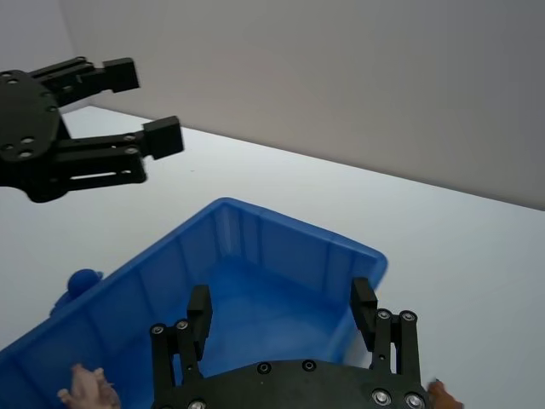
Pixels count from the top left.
The spot at pixel 167,171 sits fifty-five centimetres from the camera.
Subtracting the depth of the spot at pixel 438,379 from that of the spot at pixel 178,283 gives five centimetres.
Between the spot at pixel 278,37 and the spot at pixel 98,256, the more distant from the lens is the spot at pixel 278,37.
The spot at pixel 511,259 is at a depth of thirty-seven centimetres.
